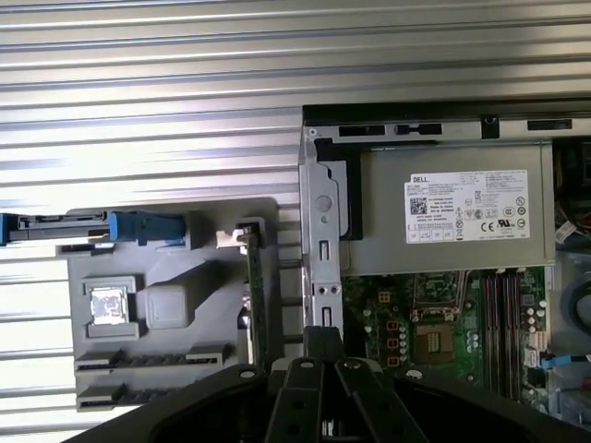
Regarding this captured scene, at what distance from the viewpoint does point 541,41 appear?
0.371 metres

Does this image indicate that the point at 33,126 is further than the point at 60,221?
Yes

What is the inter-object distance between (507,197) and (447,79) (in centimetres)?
20.3

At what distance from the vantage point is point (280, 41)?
375mm

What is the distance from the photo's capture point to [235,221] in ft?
1.220

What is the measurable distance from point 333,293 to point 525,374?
0.291 metres

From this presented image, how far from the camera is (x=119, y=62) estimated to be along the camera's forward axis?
375 millimetres

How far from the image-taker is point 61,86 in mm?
375

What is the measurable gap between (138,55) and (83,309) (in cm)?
26.7

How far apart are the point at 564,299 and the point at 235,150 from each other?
0.378 meters

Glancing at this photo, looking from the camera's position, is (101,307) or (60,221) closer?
(60,221)

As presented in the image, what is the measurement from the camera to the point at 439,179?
223 millimetres

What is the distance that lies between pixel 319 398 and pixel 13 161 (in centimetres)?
42.8

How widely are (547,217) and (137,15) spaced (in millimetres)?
413

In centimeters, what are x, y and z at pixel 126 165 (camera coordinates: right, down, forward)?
(-17.5, -6.2, 37.7)

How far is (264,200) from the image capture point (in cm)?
37.5

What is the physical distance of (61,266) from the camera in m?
0.376

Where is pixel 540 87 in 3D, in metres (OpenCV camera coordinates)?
(0.253, -0.143, 0.373)

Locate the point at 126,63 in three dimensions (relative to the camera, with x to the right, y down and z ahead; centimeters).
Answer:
(-17.6, -16.8, 37.5)

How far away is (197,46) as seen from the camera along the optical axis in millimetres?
375

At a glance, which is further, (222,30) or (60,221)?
(222,30)
